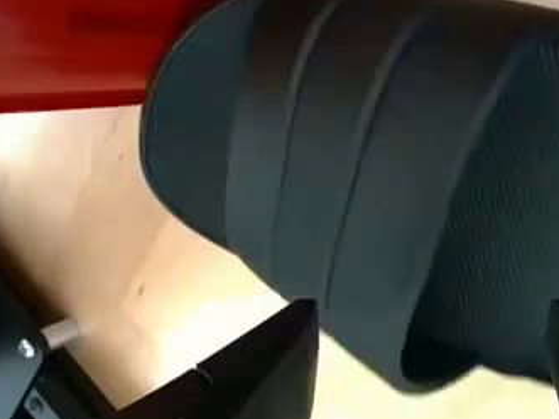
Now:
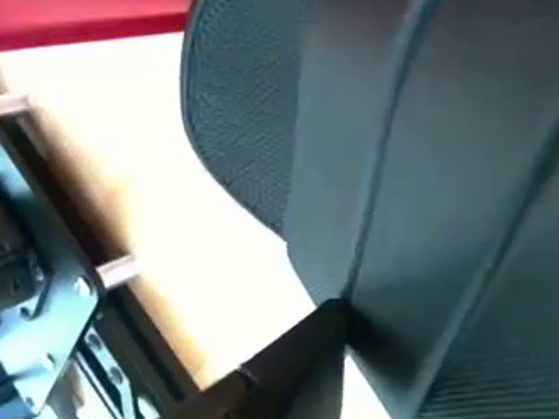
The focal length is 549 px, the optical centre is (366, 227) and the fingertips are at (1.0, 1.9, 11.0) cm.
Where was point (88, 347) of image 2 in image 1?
[29, 412]
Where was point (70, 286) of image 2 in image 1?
[12, 350]
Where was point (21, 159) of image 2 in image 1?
out of view
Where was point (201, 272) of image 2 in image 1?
[144, 320]
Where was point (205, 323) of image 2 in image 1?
[152, 375]
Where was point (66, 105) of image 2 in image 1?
[9, 190]
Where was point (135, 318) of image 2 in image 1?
[75, 379]
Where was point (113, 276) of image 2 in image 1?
[56, 337]
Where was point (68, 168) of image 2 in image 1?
[8, 248]
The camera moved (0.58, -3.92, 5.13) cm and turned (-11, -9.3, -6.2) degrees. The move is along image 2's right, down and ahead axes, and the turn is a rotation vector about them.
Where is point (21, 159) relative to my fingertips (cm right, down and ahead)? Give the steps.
Match in image 1: out of view, so can't triangulate
Depth by eye ≈ 27.8 cm
Right of the camera ≈ -17.7 cm
Down from the camera ≈ -3.5 cm
Offset = (right, down, depth) - fingertips = (-17.7, -3.5, 27.8) - (1.0, 1.9, 11.0) = (-18.7, -5.4, 16.8) cm
If I closed now, would that point be between the fingertips? no
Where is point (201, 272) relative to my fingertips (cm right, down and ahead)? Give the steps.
Match in image 1: (144, 320)
Lens distortion: small
Without the rotation = (144, 320) rotated by (11, 9.3, 6.2) degrees = (241, 193)
Shift in y = 193 - 272 = -79 px
Pixels from centre = 193 - 227 = -34 px
Depth = (focal length * move down - pixels from centre * move ahead) / shift = (549 * (-3.92) - (-34) * 5.13) / (-79) = (-2152.08 - (-174.42)) / (-79) = -1977.66 / (-79) = 25.0 cm
Right of the camera = (x - centre x) * depth / focal length = (201 - 366) * 25.0 / 549 = -7.5 cm
Down from the camera = (y - centre y) * depth / focal length = (272 - 227) * 25.0 / 549 = 2.0 cm
Offset = (right, down, depth) - fingertips = (-7.5, 2.0, 25.0) - (1.0, 1.9, 11.0) = (-8.5, 0.1, 14.0) cm
If I closed now, would that point be between the fingertips? no
